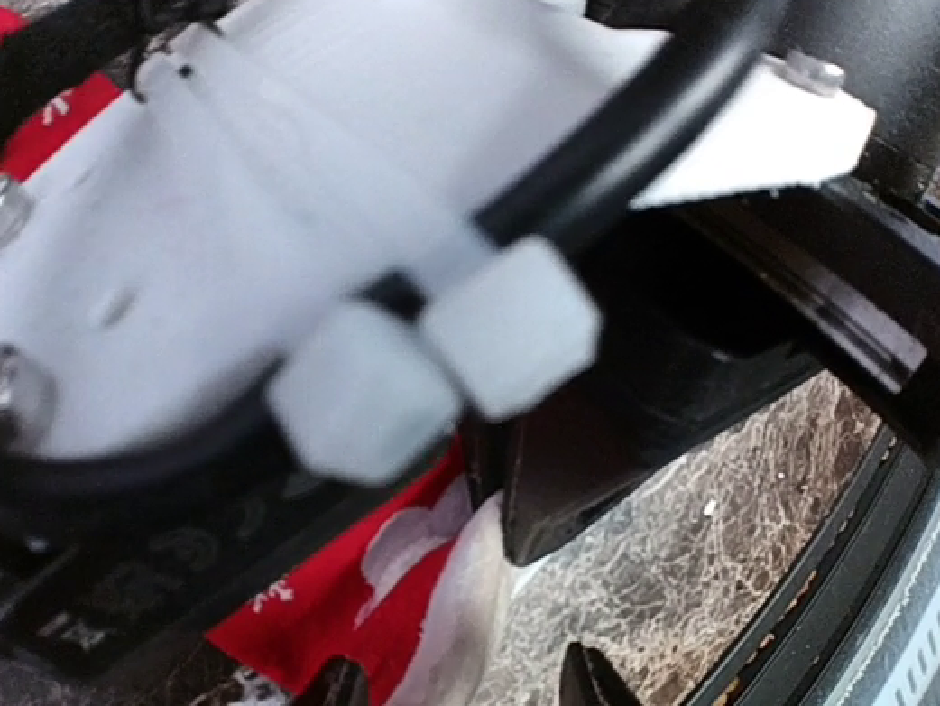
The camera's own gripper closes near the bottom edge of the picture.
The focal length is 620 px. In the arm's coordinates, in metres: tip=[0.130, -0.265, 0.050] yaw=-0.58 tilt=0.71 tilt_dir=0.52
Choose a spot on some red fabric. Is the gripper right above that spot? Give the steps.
Red fabric: at (304, 623)
Spot straight below the gripper: (437, 654)
Gap right in the picture ≈ -0.021 m
Gap up in the picture ≈ 0.002 m
Picture right, in the arm's axes = (cos(yaw), sin(yaw)) = (cos(-0.58), sin(-0.58)) = (0.836, -0.548)
Picture up, in the arm's axes = (-sin(yaw), cos(yaw)) = (0.548, 0.836)
Move = gap right × picture right + gap up × picture up = -0.021 × (0.836, -0.548) + 0.002 × (0.548, 0.836) = (-0.016, 0.013) m
Goal = tip + move = (0.130, -0.265) + (-0.016, 0.013) = (0.114, -0.252) m
Distance to move = √((-0.016)² + 0.013²) = 0.021 m
Lined up (within 0.02 m)? 0.021 ≥ 0.02, so no
